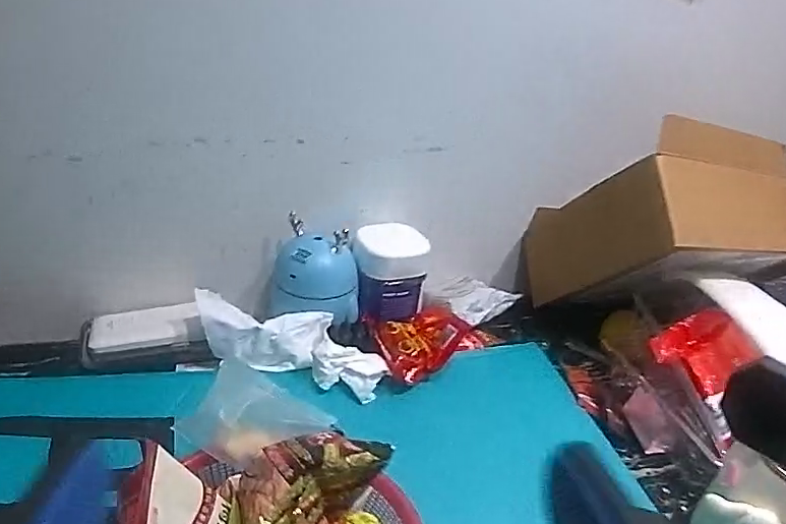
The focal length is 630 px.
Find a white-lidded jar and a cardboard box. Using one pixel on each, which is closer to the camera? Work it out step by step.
White-lidded jar: at (395, 253), depth ≈ 59.4 cm
Cardboard box: at (711, 204), depth ≈ 49.1 cm
Compare the depths: 49.1 < 59.4
Answer: cardboard box
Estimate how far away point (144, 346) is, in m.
0.570
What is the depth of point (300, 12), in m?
0.524
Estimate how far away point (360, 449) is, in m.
0.325
